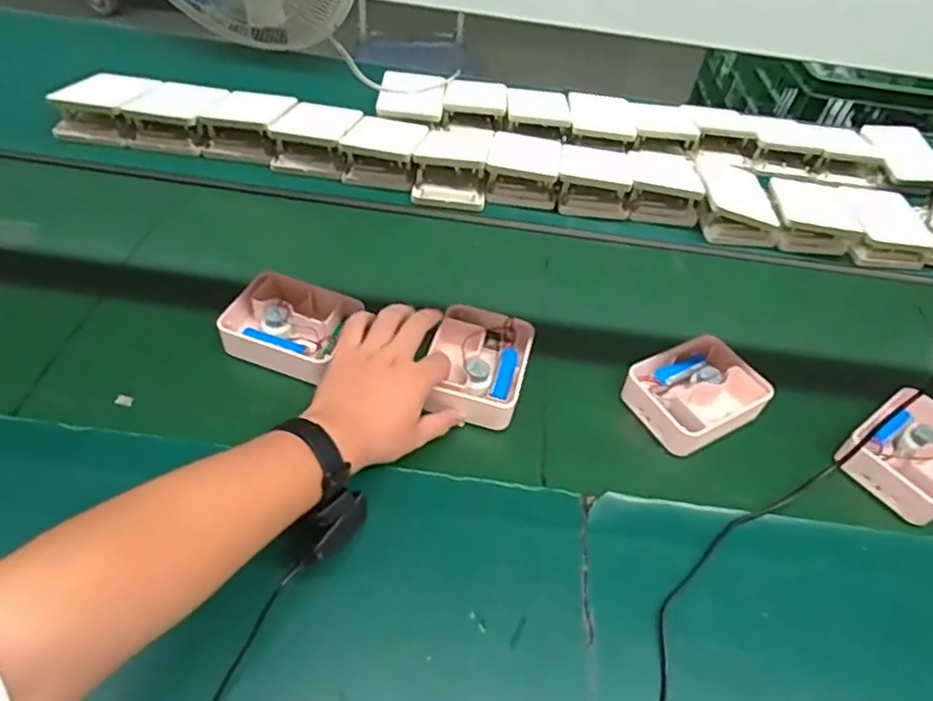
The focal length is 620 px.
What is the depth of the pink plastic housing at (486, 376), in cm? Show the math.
Edge pixels: (495, 312), (466, 423)
True size: about 11.9 cm
Apparent size = sqrt((495 - 466)^2 + (423 - 312)^2) = 115 px
Distance = focal length * true size / apparent size = 620 * 11.9 / 115 = 64.2 cm
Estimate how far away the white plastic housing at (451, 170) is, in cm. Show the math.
Edge pixels: (412, 158), (487, 157)
True size: about 10.7 cm
Apparent size = sqrt((487 - 412)^2 + (158 - 157)^2) = 75 px
Distance = focal length * true size / apparent size = 620 * 10.7 / 75 = 88.5 cm
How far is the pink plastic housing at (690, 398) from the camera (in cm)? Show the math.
Edge pixels: (639, 420), (746, 362)
True size: about 12.9 cm
Apparent size = sqrt((746 - 639)^2 + (420 - 362)^2) = 122 px
Distance = focal length * true size / apparent size = 620 * 12.9 / 122 = 65.6 cm
